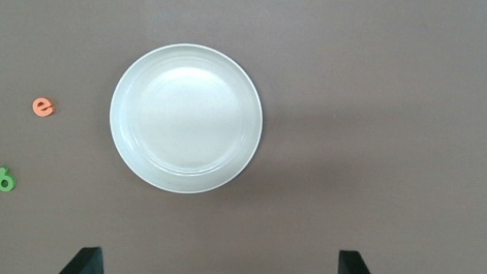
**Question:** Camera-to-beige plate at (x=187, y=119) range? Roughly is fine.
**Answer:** approximately 544 millimetres

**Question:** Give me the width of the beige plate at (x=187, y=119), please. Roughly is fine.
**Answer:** approximately 200 millimetres

